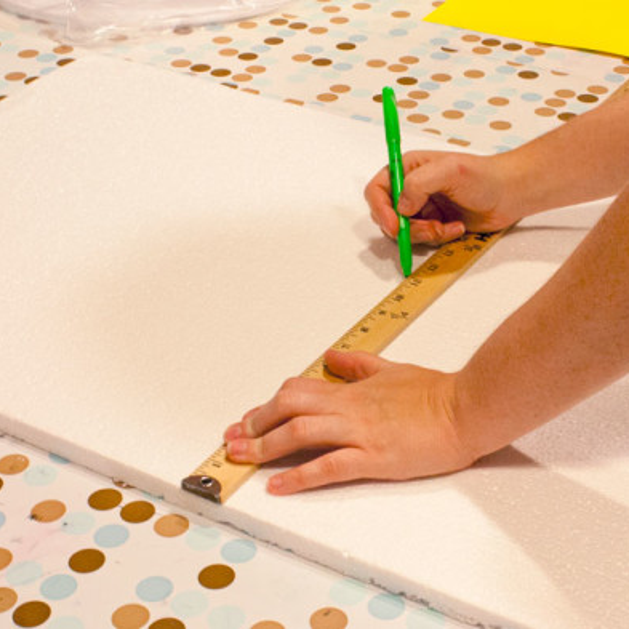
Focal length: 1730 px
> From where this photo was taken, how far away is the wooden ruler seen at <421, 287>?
about 1.38 m
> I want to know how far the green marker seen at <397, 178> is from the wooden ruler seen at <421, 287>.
about 0.10 m
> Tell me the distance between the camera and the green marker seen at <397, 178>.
about 1.41 m
